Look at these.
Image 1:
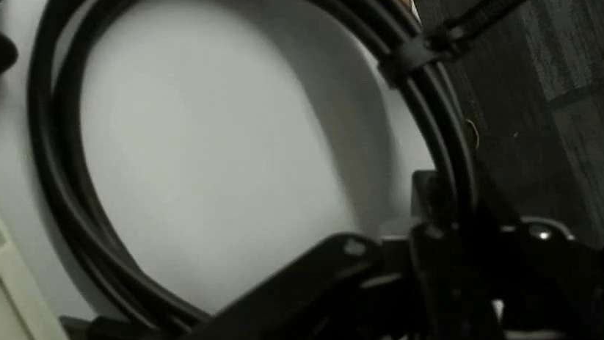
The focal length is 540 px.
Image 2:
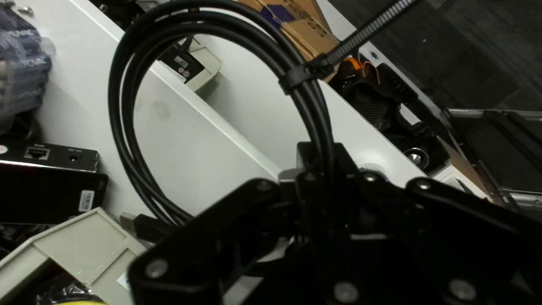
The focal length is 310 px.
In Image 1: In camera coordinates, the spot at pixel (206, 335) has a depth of 96 mm.
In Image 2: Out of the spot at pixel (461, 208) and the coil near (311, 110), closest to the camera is the spot at pixel (461, 208).
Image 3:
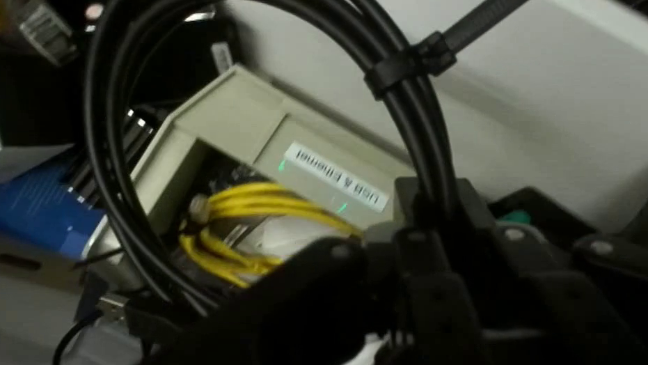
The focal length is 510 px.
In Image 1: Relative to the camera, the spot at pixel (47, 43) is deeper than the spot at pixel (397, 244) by 71 mm.
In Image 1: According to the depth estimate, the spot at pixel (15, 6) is 215 mm from the camera.
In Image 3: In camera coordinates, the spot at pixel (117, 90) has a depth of 191 mm.
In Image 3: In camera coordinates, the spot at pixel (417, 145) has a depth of 148 mm.
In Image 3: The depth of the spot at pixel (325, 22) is 154 mm.
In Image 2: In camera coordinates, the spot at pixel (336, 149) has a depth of 164 mm.
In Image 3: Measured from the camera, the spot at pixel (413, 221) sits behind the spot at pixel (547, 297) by 44 mm.
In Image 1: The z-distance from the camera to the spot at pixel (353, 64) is 204 mm.
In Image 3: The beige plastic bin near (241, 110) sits 379 mm from the camera.
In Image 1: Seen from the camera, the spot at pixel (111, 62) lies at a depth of 208 mm.
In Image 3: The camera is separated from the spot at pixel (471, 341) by 82 mm.
